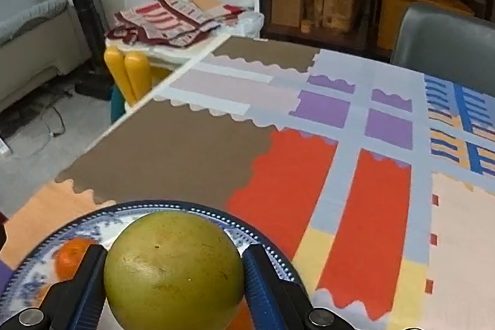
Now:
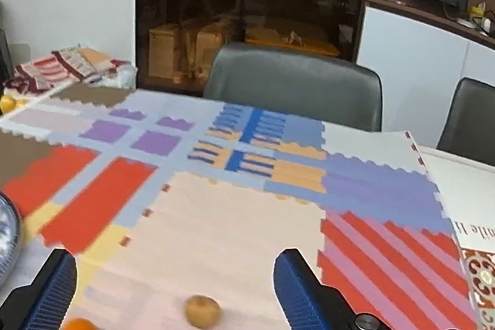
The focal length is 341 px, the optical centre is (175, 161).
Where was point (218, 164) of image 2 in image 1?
[463, 162]
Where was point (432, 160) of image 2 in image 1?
out of view
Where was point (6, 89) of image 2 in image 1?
[109, 40]
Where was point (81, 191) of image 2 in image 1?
[345, 208]
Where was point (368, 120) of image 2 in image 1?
out of view
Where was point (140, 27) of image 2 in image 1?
out of view
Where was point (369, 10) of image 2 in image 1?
out of view
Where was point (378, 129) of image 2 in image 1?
out of view
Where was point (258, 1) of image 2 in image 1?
out of view
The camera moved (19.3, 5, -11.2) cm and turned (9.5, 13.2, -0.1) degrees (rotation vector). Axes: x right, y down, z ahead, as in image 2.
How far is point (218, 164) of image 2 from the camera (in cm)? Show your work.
In image 1: (463, 162)
Lens distortion: too large to triangulate
Depth by eye ≈ 45.3 cm
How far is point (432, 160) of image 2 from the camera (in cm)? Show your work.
In image 1: out of view, so can't triangulate
Depth by eye ≈ 48.1 cm
